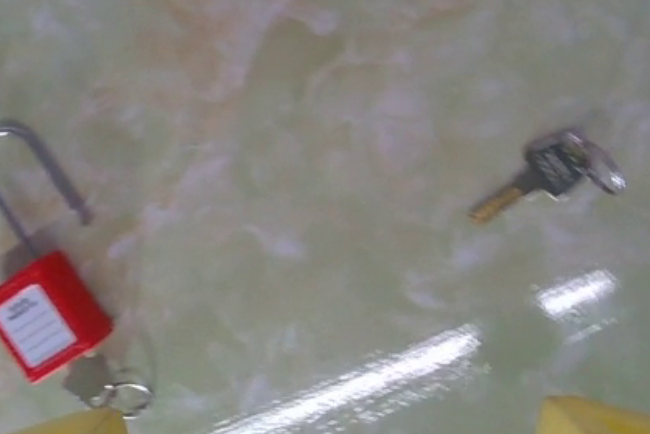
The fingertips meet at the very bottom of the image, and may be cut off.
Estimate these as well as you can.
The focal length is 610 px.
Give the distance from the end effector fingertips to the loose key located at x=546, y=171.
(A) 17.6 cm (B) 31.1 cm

A

